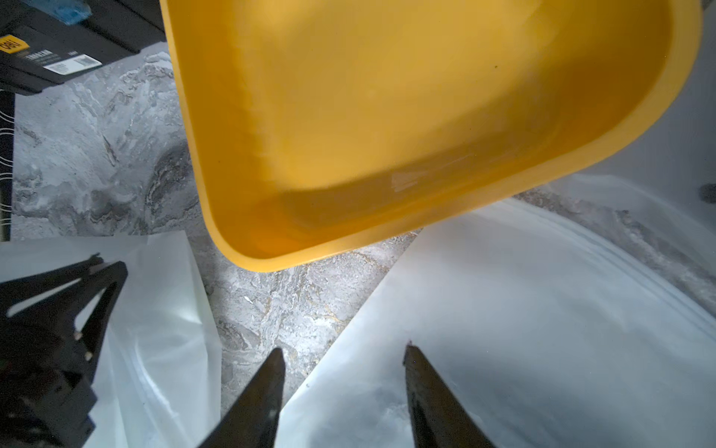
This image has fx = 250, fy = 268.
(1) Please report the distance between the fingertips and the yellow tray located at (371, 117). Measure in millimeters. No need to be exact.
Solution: 167 mm.
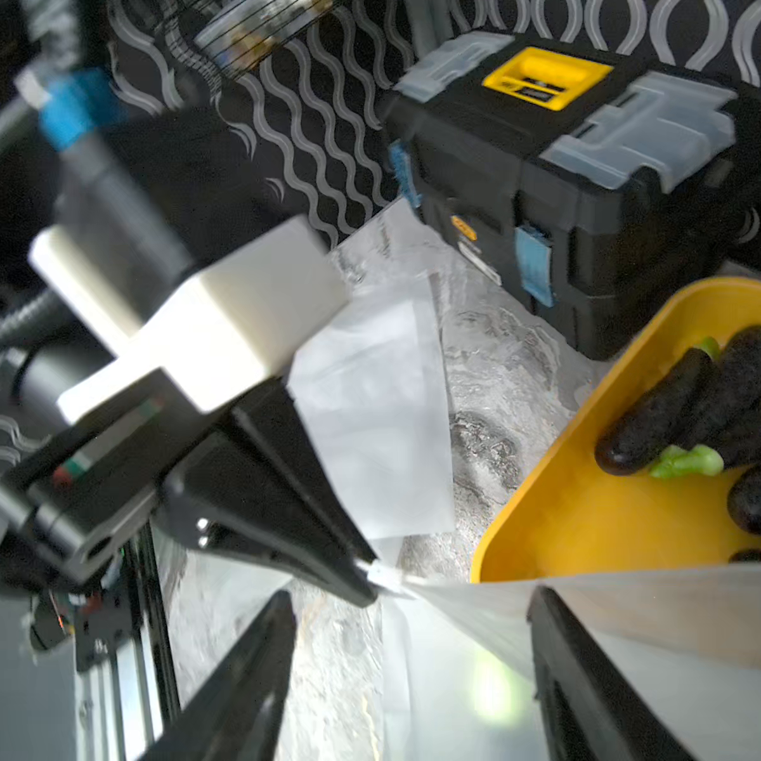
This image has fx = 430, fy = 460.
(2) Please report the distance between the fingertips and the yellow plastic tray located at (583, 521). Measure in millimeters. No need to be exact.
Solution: 322 mm.
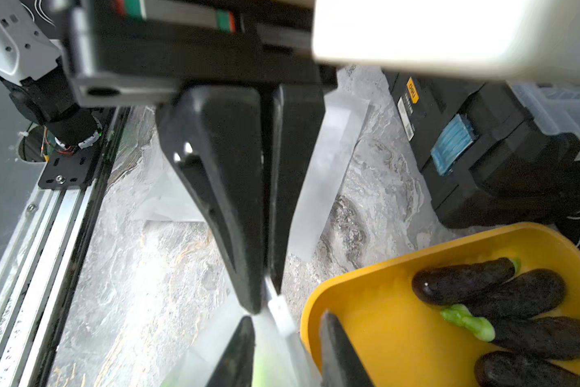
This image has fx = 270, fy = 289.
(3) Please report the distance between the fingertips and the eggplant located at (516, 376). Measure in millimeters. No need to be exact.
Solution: 334 mm.
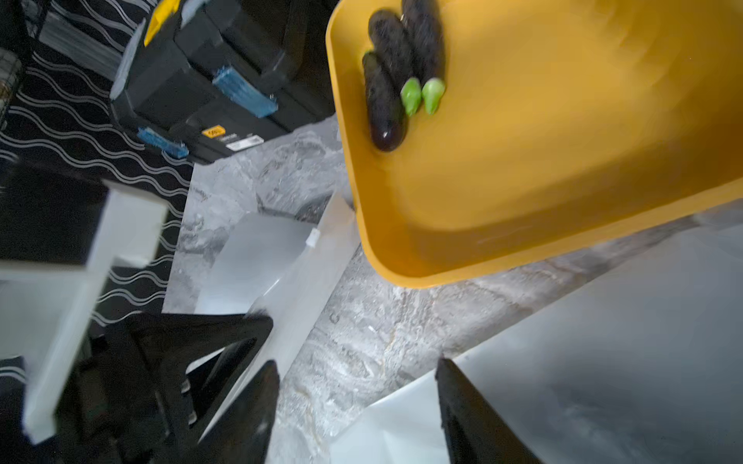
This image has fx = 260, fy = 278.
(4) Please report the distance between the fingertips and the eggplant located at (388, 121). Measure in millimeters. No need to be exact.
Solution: 248 mm.
